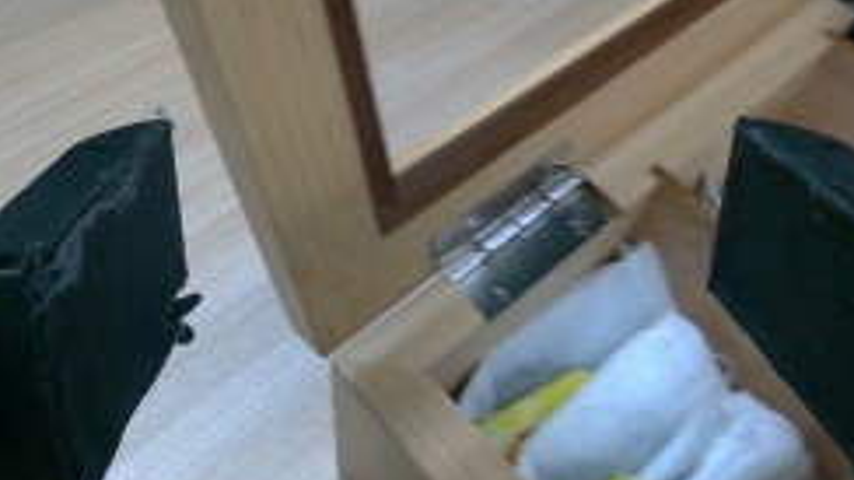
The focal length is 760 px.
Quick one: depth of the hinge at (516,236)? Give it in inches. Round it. 6 in
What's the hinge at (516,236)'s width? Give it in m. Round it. 0.02 m
